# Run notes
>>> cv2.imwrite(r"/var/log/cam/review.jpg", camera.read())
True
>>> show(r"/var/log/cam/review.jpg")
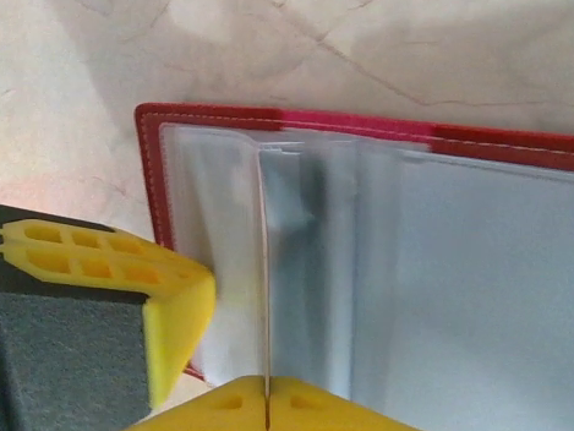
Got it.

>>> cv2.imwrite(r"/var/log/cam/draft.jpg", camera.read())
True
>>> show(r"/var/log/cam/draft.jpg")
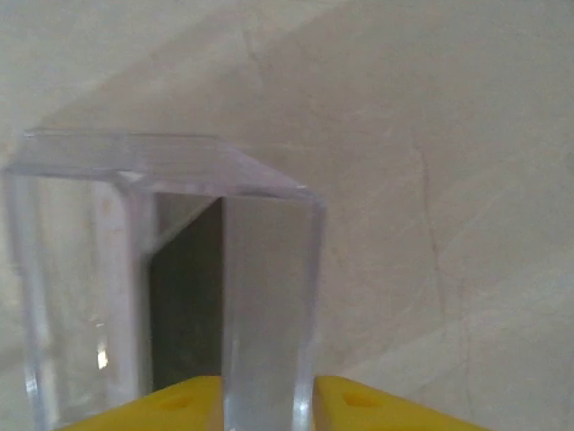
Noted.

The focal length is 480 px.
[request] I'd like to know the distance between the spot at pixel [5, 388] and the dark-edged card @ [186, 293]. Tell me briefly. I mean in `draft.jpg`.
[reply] About 0.077 m, straight-line.
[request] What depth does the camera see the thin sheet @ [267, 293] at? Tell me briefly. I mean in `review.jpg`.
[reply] Estimated at 0.142 m.
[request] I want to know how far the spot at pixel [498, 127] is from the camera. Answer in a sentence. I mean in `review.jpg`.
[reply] It's 0.093 m away.
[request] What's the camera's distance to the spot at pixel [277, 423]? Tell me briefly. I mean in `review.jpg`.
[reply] Somewhere near 0.071 m.
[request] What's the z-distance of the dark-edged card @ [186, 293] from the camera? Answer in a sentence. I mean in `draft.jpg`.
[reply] It's roughly 0.154 m from the lens.
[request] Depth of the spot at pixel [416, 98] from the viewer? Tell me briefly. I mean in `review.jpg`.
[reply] Roughly 0.102 m from the viewpoint.
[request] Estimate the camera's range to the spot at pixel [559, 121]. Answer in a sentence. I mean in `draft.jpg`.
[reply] The spot at pixel [559, 121] sits about 0.148 m away.
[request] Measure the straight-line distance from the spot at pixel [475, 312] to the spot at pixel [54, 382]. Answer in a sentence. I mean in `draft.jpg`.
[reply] The distance is about 0.147 m.
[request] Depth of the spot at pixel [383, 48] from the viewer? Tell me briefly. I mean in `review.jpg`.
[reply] Looks like 0.104 m.
